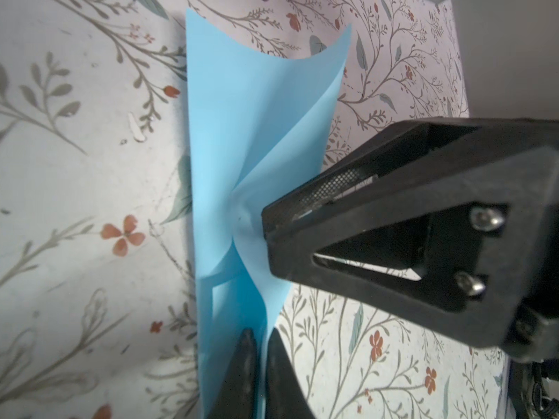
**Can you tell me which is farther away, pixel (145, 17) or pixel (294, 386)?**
pixel (145, 17)

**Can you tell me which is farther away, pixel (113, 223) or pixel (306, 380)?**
pixel (306, 380)

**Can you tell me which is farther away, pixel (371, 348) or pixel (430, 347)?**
pixel (430, 347)

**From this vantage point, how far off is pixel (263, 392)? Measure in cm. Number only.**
7.9

